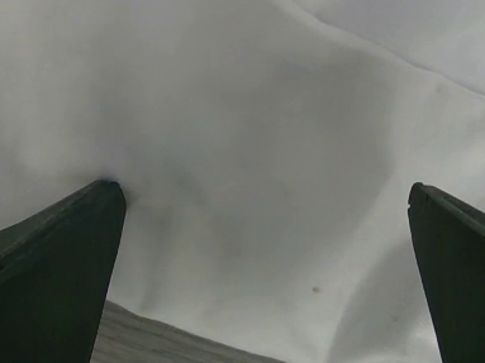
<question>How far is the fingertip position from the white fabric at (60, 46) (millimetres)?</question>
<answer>73 millimetres.</answer>
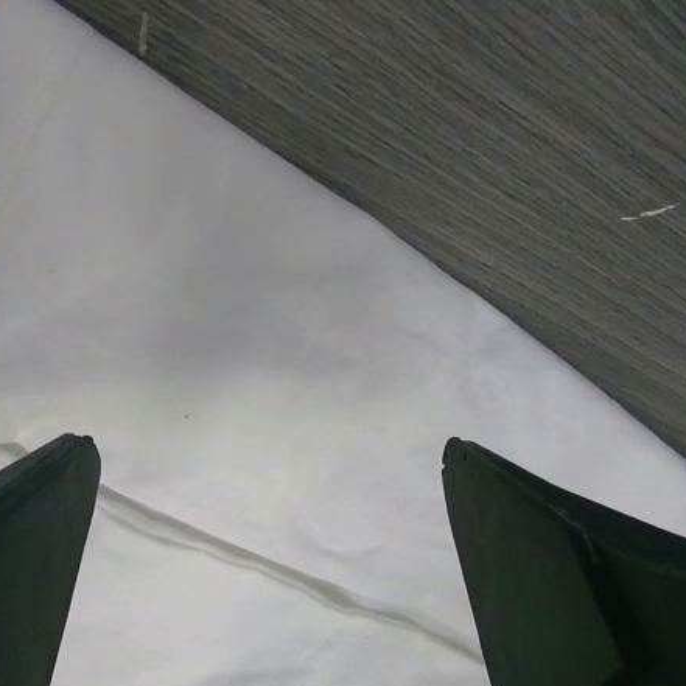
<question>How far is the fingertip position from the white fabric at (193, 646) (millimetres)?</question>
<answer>143 millimetres.</answer>
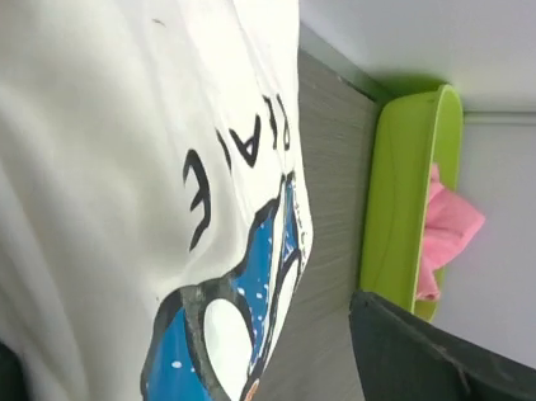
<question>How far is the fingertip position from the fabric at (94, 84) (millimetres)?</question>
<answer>72 millimetres.</answer>
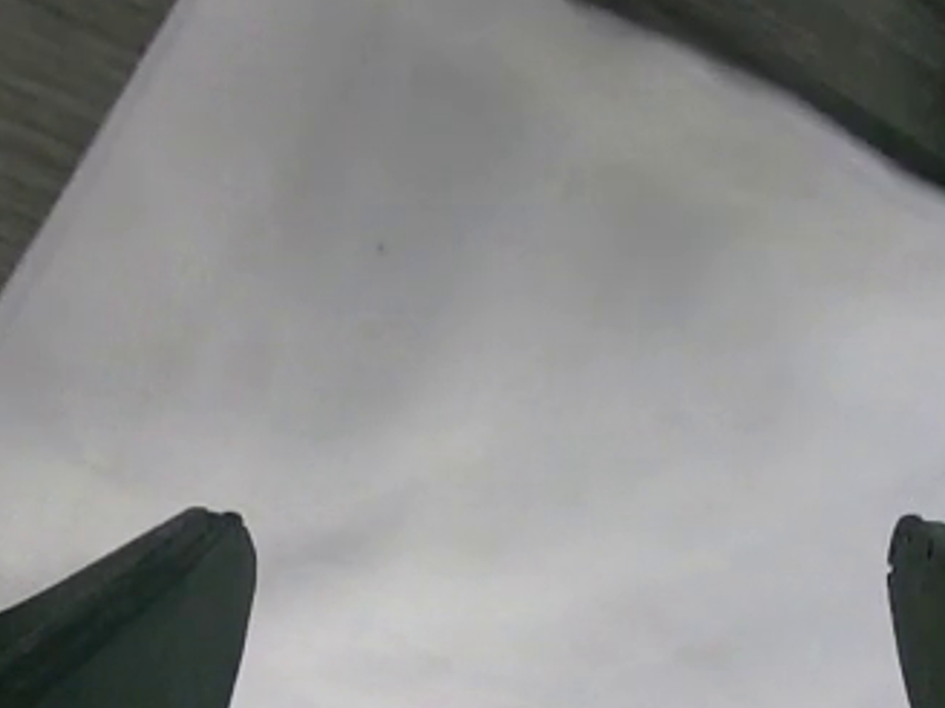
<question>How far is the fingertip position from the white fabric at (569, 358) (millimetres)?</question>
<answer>44 millimetres.</answer>
